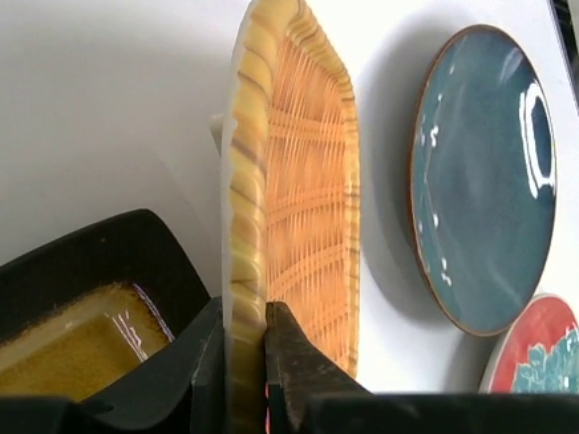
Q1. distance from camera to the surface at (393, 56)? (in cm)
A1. 33.8 cm.

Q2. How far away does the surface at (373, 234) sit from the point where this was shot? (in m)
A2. 0.326 m.

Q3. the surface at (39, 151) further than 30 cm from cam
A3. No.

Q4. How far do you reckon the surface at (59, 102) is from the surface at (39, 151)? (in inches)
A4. 0.8 in.

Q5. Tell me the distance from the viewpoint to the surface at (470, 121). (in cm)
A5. 38.6 cm.

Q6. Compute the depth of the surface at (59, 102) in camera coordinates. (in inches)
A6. 7.7 in.

